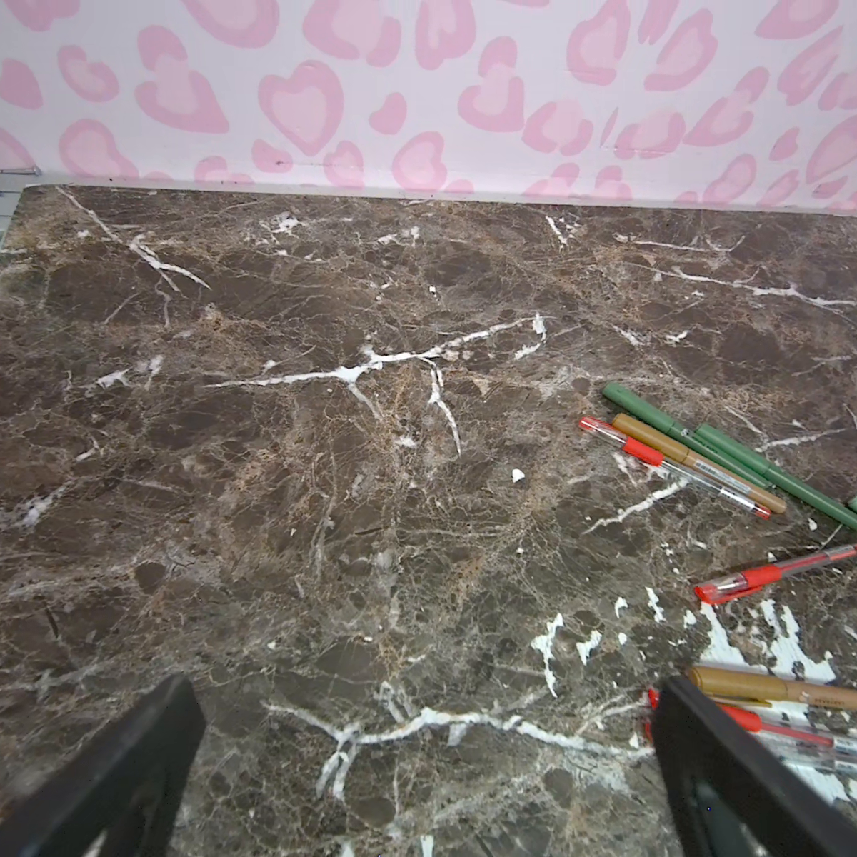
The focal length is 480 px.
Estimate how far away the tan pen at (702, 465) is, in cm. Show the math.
Actual size ≈ 14.0 cm
Opposite edges: (615, 418), (785, 511)
Size in the image = √((785 - 615)² + (511 - 418)²) = 194 px
Distance = focal length × actual size / size in the image = 480 × 14.0 / 194 = 34.6 cm
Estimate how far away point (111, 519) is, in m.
0.285
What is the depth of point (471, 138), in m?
0.478
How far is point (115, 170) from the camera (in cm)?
44.7
